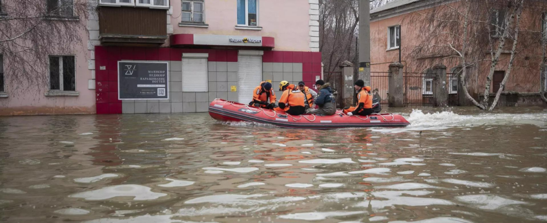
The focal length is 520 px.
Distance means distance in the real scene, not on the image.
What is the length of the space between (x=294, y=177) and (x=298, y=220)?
1.77 m

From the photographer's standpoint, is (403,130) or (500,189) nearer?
(500,189)

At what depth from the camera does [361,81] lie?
13.8m

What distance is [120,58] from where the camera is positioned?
20.1 m

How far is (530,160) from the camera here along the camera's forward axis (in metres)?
7.07

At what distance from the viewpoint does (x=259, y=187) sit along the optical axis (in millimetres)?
5199

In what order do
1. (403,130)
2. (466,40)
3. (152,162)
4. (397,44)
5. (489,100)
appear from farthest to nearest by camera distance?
(397,44) > (489,100) > (466,40) > (403,130) > (152,162)

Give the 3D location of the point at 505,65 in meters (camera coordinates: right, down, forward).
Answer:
(11.74, -2.33, 26.36)

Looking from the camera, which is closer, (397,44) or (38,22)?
(38,22)

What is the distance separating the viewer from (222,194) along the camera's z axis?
482 centimetres

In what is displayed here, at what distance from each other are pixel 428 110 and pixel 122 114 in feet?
41.8

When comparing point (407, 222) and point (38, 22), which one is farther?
point (38, 22)

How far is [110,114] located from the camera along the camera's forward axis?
1953cm

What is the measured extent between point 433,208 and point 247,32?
18.0 m

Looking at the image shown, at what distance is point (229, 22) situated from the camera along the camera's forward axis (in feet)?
70.3

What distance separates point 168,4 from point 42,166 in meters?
14.2

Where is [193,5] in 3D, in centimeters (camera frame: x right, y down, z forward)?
(-322, -430, 2108)

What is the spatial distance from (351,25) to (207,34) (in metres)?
19.8

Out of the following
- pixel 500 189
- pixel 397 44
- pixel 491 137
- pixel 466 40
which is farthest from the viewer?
pixel 397 44

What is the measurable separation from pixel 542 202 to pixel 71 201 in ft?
13.6

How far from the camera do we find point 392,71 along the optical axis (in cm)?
2512

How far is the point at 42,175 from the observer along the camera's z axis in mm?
5848

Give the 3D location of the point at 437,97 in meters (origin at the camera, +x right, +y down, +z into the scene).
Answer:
(8.24, -0.69, 26.19)
